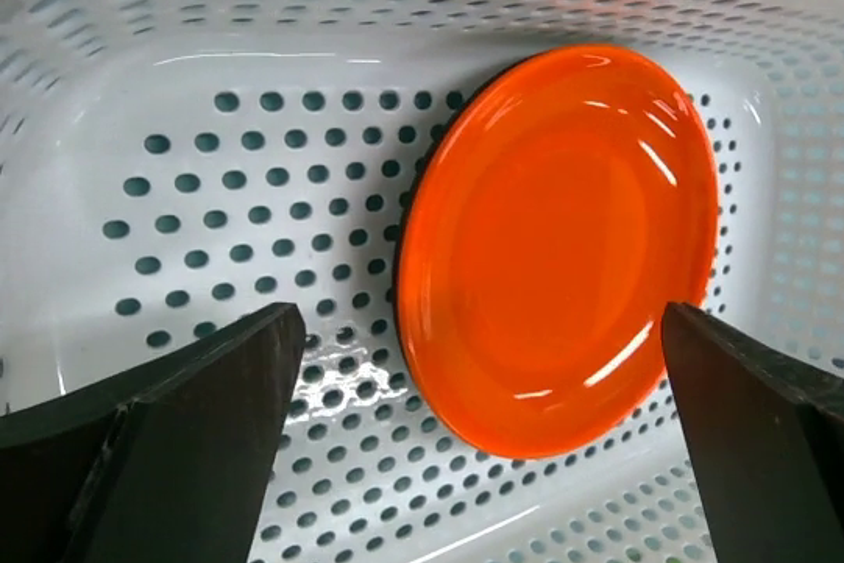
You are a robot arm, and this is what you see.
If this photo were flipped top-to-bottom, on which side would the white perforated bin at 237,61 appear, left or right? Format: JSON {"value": "left"}
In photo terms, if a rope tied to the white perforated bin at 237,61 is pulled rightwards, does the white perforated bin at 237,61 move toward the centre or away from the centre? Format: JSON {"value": "toward the centre"}
